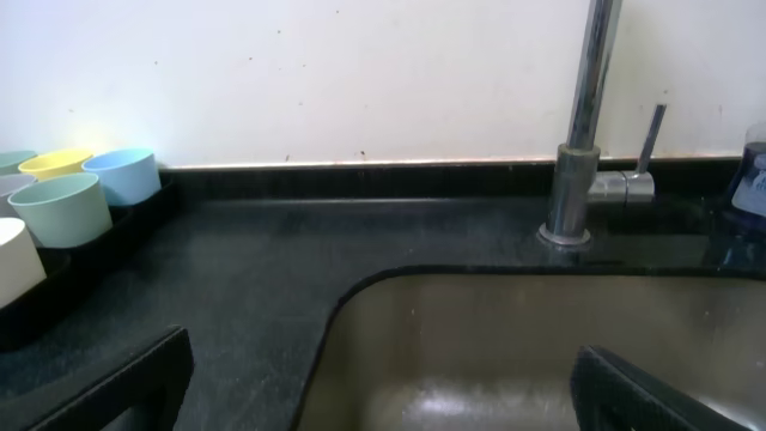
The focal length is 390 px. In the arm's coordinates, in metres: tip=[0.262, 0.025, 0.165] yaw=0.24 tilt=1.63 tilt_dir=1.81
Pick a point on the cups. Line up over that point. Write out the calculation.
Cups: at (66, 198)
Going straight down, the gripper lands: below the image
Offset right in the image ≈ -0.352 m
Offset up in the image ≈ 0.257 m
Image right, in the arm's axes = (cos(yaw), sin(yaw)) = (cos(0.24), sin(0.24)) = (0.971, 0.238)
Image up, in the arm's axes = (-sin(yaw), cos(yaw)) = (-0.238, 0.971)
Move = offset right × image right + offset up × image up = -0.352 × (0.971, 0.238) + 0.257 × (-0.238, 0.971) = (-0.403, 0.166) m
Target = tip + move = (0.262, 0.025) + (-0.403, 0.166) = (-0.141, 0.191) m
Distance to move = √((-0.403)² + 0.166²) = 0.436 m
Already lined up (within 0.02 m)? 0.436 ≥ 0.02, so no
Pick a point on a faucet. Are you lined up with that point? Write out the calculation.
Faucet: at (581, 144)
Going straight down, the gripper lands: below the image
Offset right in the image ≈ 0.161 m
Offset up in the image ≈ 0.301 m
Image right, in the arm's axes = (cos(yaw), sin(yaw)) = (cos(0.24), sin(0.24)) = (0.971, 0.238)
Image up, in the arm's axes = (-sin(yaw), cos(yaw)) = (-0.238, 0.971)
Move = offset right × image right + offset up × image up = 0.161 × (0.971, 0.238) + 0.301 × (-0.238, 0.971) = (0.085, 0.331) m
Target = tip + move = (0.262, 0.025) + (0.085, 0.331) = (0.347, 0.356) m
Distance to move = √(0.085² + 0.331²) = 0.342 m
Lined up (within 0.02 m)? 0.342 ≥ 0.02, so no
